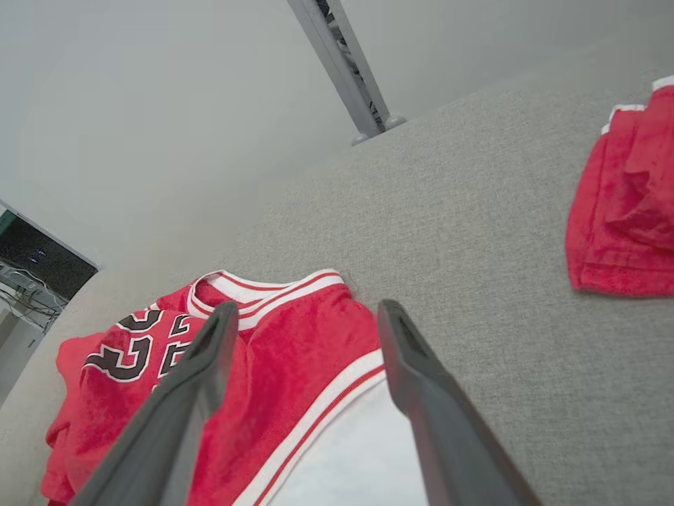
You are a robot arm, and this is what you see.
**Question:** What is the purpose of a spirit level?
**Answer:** A spirit level is used to check whether a surface is horizontal or vertical.

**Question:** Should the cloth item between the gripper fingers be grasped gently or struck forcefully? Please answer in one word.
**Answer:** Gently

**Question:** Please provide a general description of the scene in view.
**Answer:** Red fabric items with white trim rest on a flat grey surface, one near the lower left and another at the right edge. Two dark gripper fingers extend into the view from the bottom. A pale background, a grey metal post and some cables are visible beyond.

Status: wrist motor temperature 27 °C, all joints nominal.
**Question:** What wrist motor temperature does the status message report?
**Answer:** 27 °C

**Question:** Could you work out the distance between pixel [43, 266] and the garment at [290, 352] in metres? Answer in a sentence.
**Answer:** I'd say 1.782 metres.

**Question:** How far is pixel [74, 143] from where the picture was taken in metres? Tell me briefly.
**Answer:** About 0.726 metres.

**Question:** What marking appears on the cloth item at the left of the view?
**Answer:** Black characters outlined in white

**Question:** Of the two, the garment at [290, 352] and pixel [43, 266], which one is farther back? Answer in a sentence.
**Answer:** My answer is pixel [43, 266].

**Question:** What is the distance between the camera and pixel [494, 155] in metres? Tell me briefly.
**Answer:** 0.269 metres from the camera.

